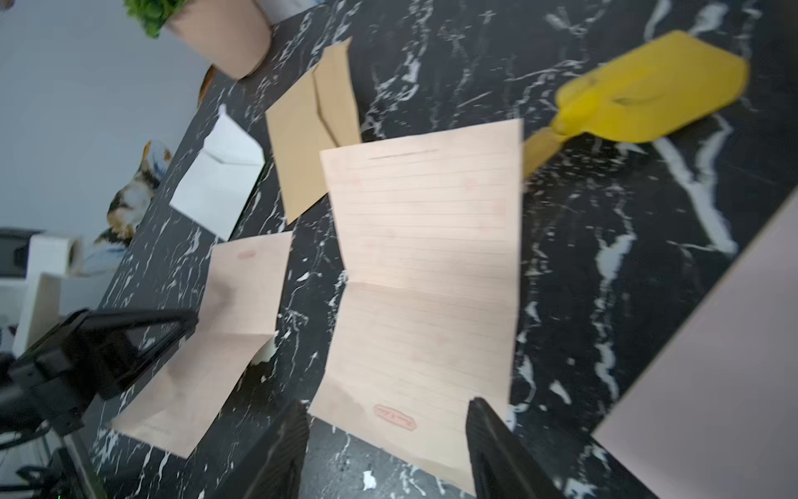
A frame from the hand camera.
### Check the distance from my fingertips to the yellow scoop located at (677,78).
227 millimetres.

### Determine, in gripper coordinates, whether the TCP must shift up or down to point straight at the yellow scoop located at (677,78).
Up.

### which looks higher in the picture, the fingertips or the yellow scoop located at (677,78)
The yellow scoop located at (677,78).

